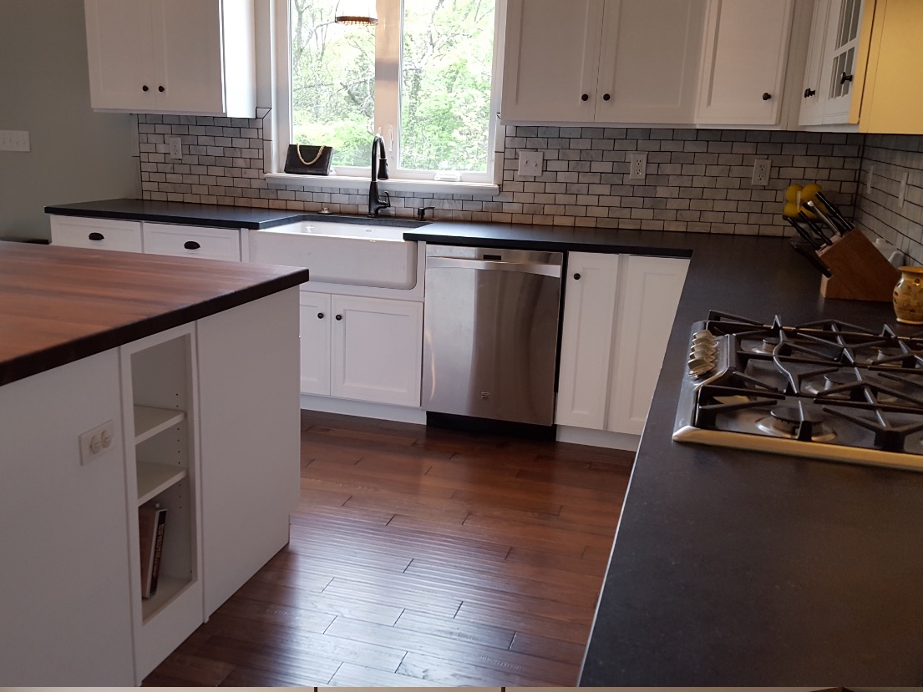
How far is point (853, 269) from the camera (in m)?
2.393
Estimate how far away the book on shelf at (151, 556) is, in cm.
212.1
